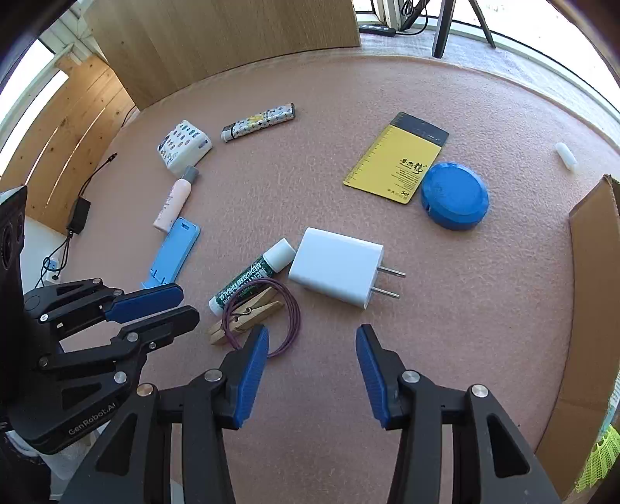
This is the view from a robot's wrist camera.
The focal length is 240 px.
viewer distance to point x=130, y=171:
11.2 inches
distance point x=388, y=310 to point x=112, y=307:
6.9 inches
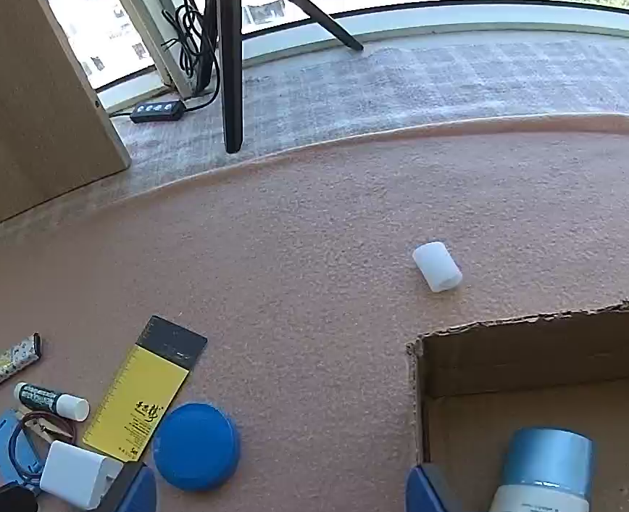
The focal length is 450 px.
viewer distance to point x=60, y=46:
12.2 inches
distance point x=243, y=230 to point x=60, y=46:
9.2 inches
